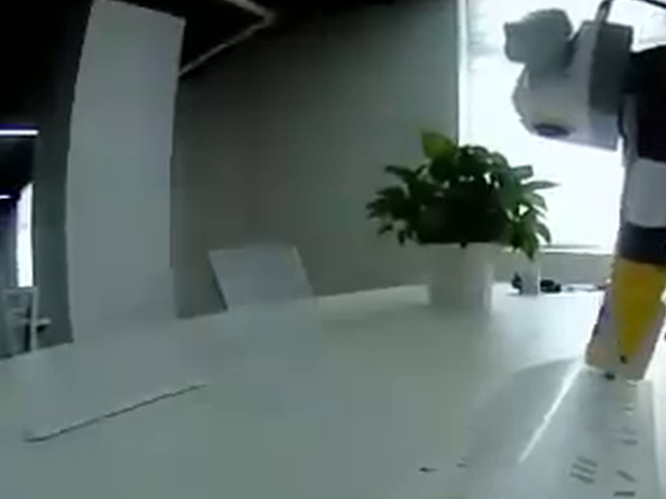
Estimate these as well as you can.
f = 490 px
How far away from the viewer does the point at (527, 420) sit?
About 0.15 m

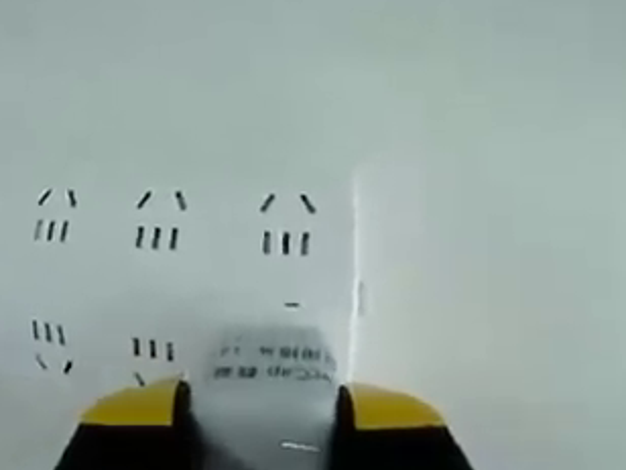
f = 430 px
How far away from the viewer does the point at (588, 393) sit?
About 0.17 m

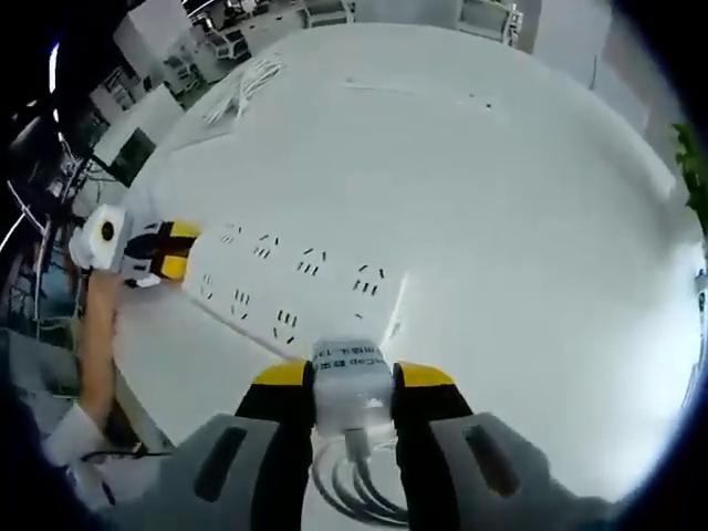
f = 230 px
How far away from the viewer does the point at (189, 167) sit?
About 0.30 m

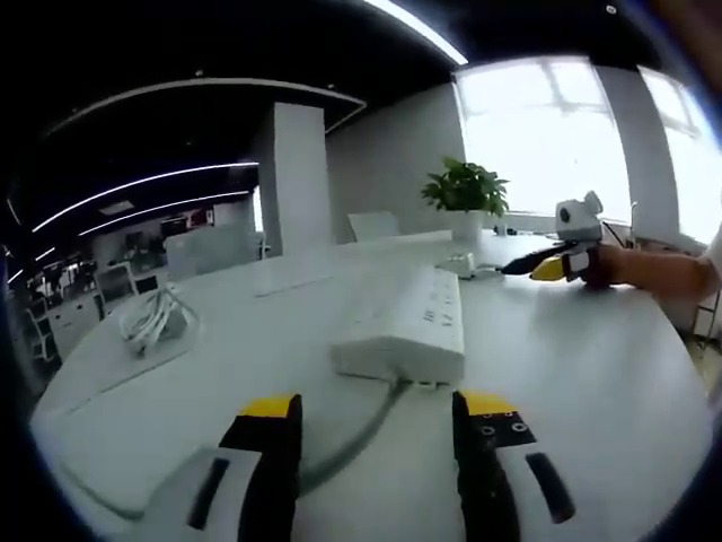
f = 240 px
How far away from the viewer does the point at (264, 192) sit?
About 2.64 m

